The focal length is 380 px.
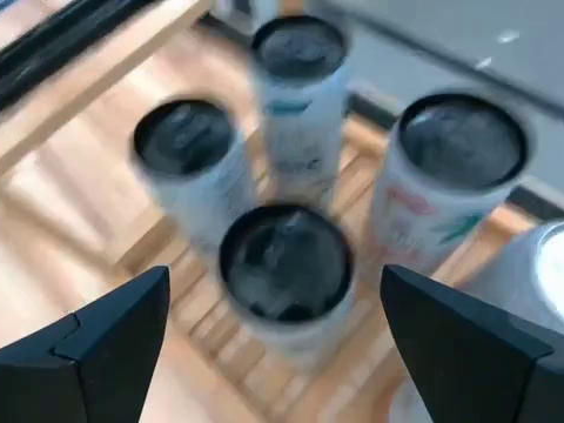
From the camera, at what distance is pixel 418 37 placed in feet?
5.048

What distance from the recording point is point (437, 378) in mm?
85

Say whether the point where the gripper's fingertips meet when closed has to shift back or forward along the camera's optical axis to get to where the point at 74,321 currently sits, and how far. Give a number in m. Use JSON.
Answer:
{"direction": "back", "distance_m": 0.041}

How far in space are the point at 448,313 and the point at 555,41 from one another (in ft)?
5.916

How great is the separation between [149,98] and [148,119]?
25.0cm

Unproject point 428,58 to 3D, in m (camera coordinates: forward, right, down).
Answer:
(1.485, 0.539, -0.571)

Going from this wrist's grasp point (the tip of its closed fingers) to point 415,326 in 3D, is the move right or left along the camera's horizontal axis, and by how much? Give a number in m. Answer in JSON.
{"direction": "right", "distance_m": 0.032}

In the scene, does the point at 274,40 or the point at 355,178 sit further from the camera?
the point at 355,178

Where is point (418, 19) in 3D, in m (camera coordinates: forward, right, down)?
(1.581, 0.539, -0.764)

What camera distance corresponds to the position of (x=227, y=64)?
1.427 feet

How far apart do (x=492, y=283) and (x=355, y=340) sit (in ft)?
0.377

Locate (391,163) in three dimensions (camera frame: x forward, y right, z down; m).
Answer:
(0.181, 0.049, -0.022)

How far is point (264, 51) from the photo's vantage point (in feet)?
0.697

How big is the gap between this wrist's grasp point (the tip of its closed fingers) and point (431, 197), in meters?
0.095

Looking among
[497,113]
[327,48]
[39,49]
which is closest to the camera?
[497,113]

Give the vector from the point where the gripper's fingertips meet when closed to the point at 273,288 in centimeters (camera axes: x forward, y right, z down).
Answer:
(4.1, -0.3, 1.1)

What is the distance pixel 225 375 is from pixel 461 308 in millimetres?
236

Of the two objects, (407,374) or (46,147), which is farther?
(46,147)

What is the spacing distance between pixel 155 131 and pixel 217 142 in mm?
35

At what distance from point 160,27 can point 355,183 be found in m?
0.207

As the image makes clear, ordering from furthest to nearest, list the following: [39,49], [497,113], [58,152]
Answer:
[39,49] → [58,152] → [497,113]

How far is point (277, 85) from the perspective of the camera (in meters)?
0.202

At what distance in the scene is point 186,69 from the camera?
436 mm

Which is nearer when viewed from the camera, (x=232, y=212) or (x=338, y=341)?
(x=232, y=212)

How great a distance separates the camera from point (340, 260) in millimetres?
154

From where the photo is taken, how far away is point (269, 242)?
0.159 m

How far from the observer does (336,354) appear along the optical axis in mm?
284
